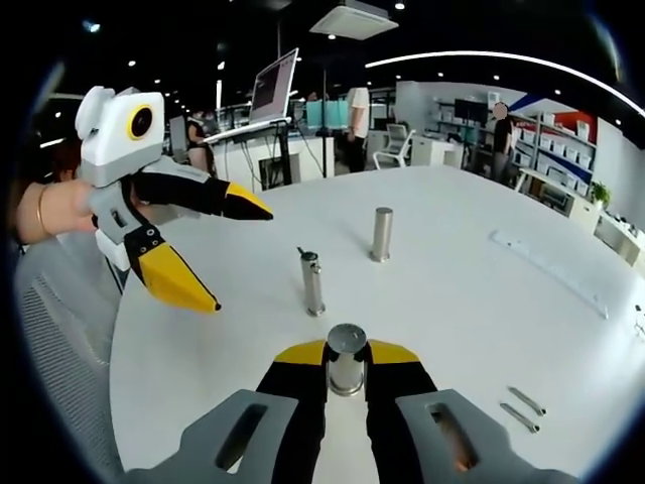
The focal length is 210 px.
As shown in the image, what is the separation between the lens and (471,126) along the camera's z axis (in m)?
3.61

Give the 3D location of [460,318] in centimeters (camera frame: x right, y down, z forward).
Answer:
(12.1, 7.0, 17.6)

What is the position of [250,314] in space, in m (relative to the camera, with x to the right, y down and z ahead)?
(-0.082, 0.065, 0.187)

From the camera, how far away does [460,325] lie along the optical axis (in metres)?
0.17

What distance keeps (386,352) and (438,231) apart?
0.28m

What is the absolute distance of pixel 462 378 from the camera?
12.3cm

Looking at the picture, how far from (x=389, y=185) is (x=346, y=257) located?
34.3 cm

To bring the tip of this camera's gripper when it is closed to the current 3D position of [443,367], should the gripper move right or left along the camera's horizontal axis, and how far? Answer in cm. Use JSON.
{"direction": "right", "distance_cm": 8.2}

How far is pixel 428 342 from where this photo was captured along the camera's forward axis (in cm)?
15.7

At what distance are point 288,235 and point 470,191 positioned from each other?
1.797ft

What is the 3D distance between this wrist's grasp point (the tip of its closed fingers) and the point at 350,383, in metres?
0.03

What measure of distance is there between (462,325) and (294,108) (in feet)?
17.97

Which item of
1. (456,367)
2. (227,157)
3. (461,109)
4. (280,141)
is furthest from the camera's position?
(461,109)

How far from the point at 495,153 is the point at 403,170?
149.35 inches

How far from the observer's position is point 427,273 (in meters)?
0.23

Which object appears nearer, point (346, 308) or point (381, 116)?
point (346, 308)

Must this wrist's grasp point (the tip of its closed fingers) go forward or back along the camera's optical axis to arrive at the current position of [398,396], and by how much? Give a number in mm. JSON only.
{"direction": "back", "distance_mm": 71}

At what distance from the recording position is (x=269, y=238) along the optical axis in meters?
0.30

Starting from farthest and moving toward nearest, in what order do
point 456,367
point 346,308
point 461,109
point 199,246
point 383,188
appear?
point 461,109, point 383,188, point 199,246, point 346,308, point 456,367

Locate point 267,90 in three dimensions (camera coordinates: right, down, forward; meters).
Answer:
(-0.241, -0.551, 0.580)

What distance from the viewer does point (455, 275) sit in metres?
0.23

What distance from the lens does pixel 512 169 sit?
10.478ft

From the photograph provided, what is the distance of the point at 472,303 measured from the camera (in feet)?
0.62

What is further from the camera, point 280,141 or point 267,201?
point 280,141

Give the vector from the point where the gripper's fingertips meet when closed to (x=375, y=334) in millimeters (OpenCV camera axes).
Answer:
(30, 13, 44)

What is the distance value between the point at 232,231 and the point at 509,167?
495.2 centimetres

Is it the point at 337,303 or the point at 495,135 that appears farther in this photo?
the point at 495,135
